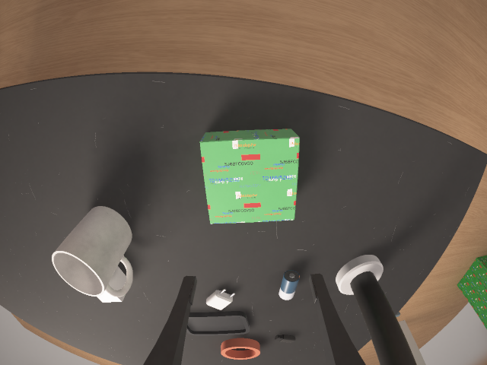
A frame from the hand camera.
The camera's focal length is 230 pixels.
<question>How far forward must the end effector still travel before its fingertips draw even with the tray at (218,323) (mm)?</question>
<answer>About 140 mm</answer>
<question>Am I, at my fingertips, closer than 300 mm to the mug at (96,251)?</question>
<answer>Yes</answer>
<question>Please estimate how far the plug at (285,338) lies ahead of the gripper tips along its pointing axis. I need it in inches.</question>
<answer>About 5.2 in</answer>
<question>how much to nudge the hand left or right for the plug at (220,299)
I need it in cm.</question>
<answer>4.8 cm to the left</answer>
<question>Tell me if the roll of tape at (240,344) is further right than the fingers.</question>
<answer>No</answer>
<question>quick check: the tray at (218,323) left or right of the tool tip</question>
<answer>Left</answer>
